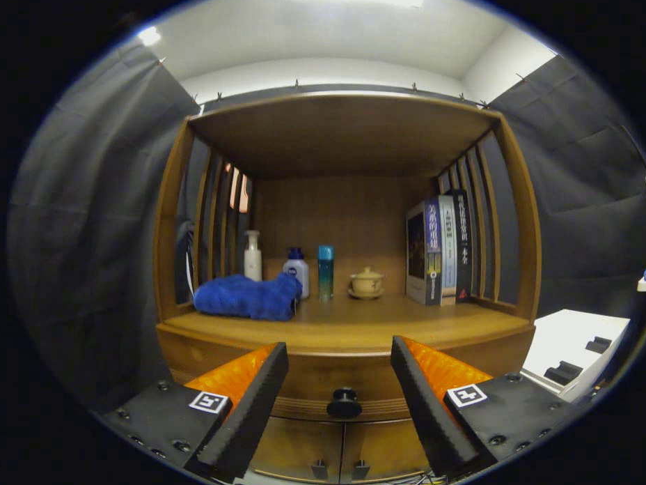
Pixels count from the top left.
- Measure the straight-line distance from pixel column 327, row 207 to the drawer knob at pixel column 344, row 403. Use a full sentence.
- A string stretched from pixel column 327, row 207 to the drawer knob at pixel column 344, row 403 would measure 569 mm.
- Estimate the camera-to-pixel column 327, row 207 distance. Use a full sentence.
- Relative to the camera, pixel column 327, row 207 sits at a depth of 663 mm.
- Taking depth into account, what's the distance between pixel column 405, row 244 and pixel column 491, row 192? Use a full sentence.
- The distance separating pixel column 405, row 244 and pixel column 491, row 192 is roughly 316 mm.
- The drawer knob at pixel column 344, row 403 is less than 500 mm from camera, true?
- yes
